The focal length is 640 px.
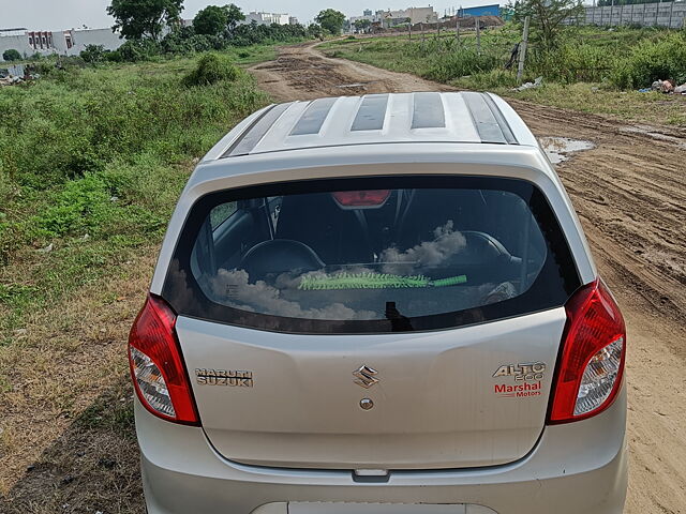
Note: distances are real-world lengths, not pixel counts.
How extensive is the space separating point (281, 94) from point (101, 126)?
9990 mm

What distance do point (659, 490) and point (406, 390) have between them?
1762 millimetres

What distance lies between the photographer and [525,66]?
1969 centimetres

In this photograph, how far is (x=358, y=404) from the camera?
6.00 feet

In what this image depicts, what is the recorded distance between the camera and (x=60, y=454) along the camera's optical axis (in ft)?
11.2

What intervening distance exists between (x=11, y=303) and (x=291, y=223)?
14.0 ft

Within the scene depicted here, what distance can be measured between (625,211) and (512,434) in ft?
19.1

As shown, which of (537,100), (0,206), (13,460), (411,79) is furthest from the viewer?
(411,79)

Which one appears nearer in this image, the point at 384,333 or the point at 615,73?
the point at 384,333

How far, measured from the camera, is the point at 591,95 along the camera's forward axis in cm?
1521

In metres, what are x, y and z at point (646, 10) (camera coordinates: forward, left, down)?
(44.38, -21.05, -17.11)

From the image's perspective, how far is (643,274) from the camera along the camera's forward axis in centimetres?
531

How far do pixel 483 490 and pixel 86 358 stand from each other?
3.40 meters

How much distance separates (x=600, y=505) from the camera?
6.25 ft

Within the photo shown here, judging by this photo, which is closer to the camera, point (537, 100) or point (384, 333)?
point (384, 333)

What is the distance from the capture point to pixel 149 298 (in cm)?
206

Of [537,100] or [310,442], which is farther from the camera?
[537,100]

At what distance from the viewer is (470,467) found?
6.10 feet

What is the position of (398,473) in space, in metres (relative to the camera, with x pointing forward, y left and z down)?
(1.87, -0.16, 0.63)

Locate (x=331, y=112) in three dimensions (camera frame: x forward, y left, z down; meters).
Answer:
(2.68, 0.05, -0.60)

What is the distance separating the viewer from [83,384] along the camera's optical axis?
4.07 metres

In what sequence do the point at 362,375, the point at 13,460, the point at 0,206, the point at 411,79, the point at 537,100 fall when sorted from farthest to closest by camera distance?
the point at 411,79 → the point at 537,100 → the point at 0,206 → the point at 13,460 → the point at 362,375

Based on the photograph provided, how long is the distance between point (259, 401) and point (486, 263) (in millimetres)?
804
